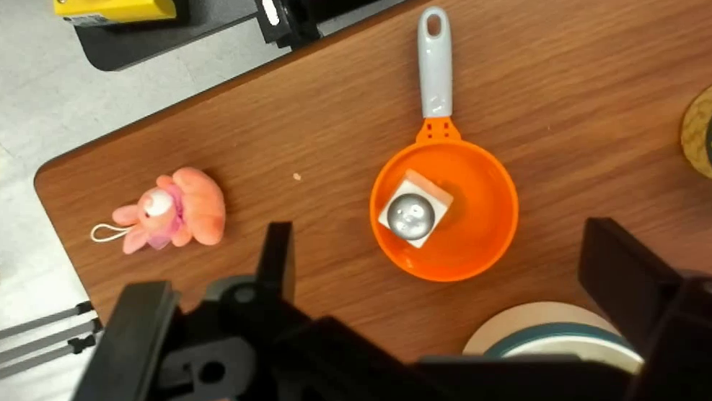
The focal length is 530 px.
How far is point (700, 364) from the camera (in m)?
0.086
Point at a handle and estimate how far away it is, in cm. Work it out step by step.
Location: (436, 68)
Endpoints: (433, 6), (436, 117)
Size in pixels = √((436 - 433)² + (117 - 6)²) = 111 px
True size ≈ 6.3 cm
Depth = focal length × true size / size in pixels = 530 × 6.3 / 111 = 30.1 cm
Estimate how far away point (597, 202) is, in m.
0.343
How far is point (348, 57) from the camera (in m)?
0.343
